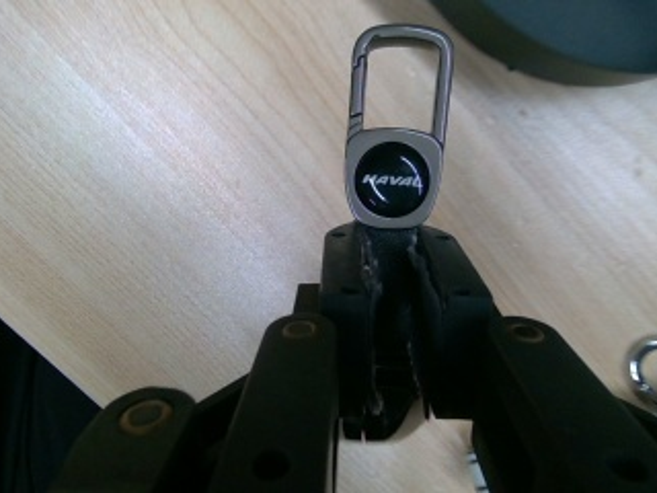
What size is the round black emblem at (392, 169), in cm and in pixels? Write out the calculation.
Physical span ≈ 1.5 cm
Opposite edges: (392, 142), (392, 216)
Apparent span = 216 - 142 = 74 px
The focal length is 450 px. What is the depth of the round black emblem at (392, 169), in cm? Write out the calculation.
Distance = focal length × physical span / apparent span = 450 × 1.5 / 74 = 9.1 cm
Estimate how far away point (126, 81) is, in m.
0.155
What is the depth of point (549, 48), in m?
0.123
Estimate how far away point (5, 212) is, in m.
0.164
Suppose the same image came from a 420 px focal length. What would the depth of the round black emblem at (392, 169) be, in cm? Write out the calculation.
Distance = focal length × physical span / apparent span = 420 × 1.5 / 74 = 8.5 cm
